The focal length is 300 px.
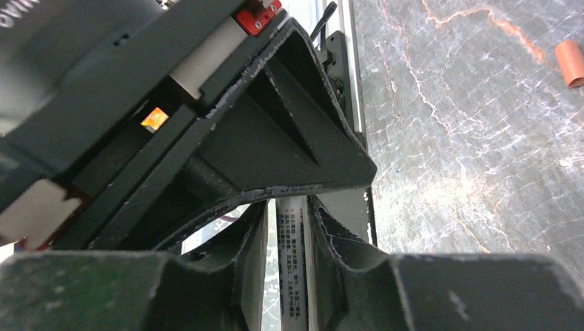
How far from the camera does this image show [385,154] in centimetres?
32.0

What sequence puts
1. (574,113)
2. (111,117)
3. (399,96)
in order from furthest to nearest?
(399,96)
(574,113)
(111,117)

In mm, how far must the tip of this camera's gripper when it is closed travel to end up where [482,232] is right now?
178

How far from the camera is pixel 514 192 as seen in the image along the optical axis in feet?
0.73

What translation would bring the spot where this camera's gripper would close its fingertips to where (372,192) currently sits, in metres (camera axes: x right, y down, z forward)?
(0.091, 0.011, 0.174)

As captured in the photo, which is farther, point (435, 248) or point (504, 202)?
point (435, 248)

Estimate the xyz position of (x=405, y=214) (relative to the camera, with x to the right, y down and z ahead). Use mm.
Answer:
(112, 47, 289)

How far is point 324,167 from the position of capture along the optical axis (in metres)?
0.12

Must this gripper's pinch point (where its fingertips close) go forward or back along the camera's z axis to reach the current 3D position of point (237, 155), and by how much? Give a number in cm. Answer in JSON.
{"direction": "back", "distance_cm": 5.2}

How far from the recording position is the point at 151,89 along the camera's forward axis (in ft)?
0.22

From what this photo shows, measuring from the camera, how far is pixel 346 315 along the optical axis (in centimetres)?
5.3

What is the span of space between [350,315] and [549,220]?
0.744ft

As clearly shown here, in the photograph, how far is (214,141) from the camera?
9.3 cm

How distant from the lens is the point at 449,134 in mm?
268

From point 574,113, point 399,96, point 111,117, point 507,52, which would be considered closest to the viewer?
point 111,117

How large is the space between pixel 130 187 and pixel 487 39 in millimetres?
303

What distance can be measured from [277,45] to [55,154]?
0.220ft

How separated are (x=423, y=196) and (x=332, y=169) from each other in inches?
7.31

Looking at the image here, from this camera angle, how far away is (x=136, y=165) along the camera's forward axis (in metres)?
0.07

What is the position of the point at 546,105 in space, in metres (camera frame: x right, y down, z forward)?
(0.187, -0.044, 0.215)

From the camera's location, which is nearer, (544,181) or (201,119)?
(201,119)

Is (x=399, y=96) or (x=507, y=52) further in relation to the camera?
(x=399, y=96)

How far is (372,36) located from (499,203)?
0.796 feet

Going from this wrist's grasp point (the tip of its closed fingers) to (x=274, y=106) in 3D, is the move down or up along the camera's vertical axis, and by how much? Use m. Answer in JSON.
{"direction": "up", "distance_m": 0.038}

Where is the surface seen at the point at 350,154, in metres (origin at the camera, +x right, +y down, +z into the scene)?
(0.027, -0.006, 0.136)

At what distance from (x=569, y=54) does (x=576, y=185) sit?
0.09 m

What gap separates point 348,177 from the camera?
0.440ft
